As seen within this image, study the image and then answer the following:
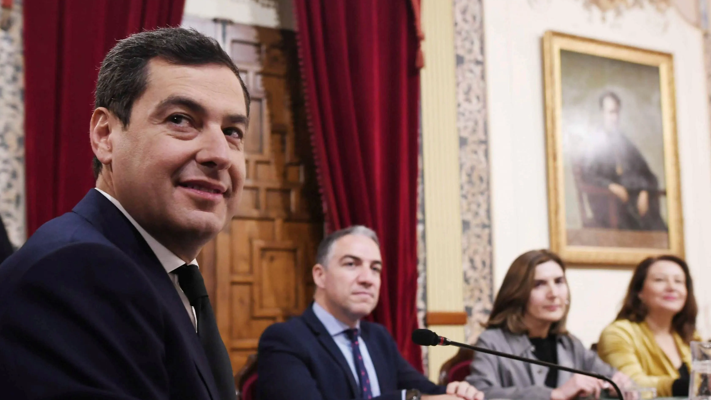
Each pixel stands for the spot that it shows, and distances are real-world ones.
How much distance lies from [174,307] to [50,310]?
21cm

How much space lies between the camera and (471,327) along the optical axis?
465cm

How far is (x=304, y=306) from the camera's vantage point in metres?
4.37

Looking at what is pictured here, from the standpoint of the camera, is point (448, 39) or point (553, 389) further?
point (448, 39)

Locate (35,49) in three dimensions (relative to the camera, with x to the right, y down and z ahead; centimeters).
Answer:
(-150, -71, 365)

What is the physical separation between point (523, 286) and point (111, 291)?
249cm

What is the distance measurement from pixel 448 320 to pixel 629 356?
1.32m

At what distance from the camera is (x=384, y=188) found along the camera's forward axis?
442 centimetres

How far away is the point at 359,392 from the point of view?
2.52 m

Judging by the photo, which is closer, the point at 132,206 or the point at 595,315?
the point at 132,206

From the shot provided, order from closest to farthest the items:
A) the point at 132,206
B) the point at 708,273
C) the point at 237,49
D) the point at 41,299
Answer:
the point at 41,299, the point at 132,206, the point at 237,49, the point at 708,273

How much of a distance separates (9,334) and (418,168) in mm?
3818

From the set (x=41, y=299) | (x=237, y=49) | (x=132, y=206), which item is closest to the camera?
(x=41, y=299)

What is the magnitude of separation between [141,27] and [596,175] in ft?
9.97

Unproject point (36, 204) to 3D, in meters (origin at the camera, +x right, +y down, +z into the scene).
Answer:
(-1.46, 0.02, 3.53)

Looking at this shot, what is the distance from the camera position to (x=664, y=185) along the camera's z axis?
544cm

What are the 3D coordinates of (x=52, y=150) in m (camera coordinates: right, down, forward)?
(-1.40, -0.23, 3.58)

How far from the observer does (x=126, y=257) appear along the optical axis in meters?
0.92

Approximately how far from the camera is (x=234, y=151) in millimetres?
1248

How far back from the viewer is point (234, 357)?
417 centimetres

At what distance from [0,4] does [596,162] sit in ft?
12.0

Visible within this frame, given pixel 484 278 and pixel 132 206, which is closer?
pixel 132 206

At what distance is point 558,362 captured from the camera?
121 inches
